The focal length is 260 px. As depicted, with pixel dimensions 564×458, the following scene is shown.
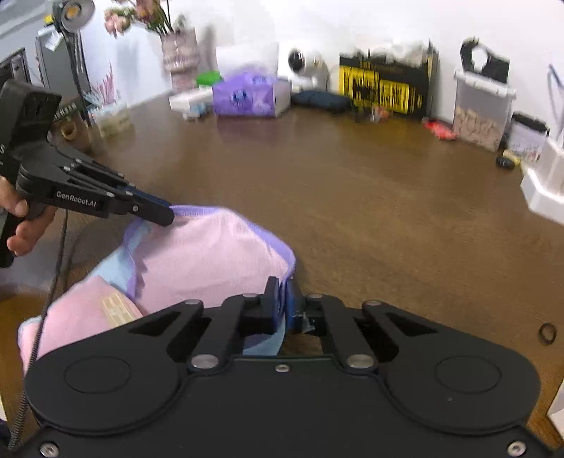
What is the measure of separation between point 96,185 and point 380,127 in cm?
43.0

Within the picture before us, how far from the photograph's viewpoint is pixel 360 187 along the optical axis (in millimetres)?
274

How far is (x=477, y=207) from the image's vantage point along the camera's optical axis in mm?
236

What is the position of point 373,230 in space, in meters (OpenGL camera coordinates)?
(0.080, -0.009, -0.221)

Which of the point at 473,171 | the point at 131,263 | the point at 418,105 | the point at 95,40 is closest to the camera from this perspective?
the point at 131,263

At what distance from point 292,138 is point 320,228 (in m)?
0.21

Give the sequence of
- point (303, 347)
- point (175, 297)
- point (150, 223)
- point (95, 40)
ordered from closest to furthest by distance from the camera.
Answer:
point (303, 347) < point (175, 297) < point (150, 223) < point (95, 40)

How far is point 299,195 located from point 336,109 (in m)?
0.30

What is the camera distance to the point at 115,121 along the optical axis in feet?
1.81

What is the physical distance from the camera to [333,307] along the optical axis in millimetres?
91

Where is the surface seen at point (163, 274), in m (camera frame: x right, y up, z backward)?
(-0.097, -0.044, -0.196)

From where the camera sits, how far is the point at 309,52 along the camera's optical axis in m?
0.54

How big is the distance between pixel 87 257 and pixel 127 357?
236 mm

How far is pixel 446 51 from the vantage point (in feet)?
1.21

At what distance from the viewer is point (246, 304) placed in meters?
0.10

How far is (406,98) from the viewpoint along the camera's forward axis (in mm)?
432

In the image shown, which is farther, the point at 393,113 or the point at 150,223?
the point at 393,113

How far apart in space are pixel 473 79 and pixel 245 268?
44.4 centimetres

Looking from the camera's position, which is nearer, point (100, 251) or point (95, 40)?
point (100, 251)

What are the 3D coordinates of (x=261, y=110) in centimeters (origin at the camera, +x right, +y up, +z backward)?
(-4.0, 21.1, -47.3)

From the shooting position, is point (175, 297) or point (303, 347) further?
point (175, 297)

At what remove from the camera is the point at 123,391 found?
3.9 cm

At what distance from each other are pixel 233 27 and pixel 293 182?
72.4 centimetres
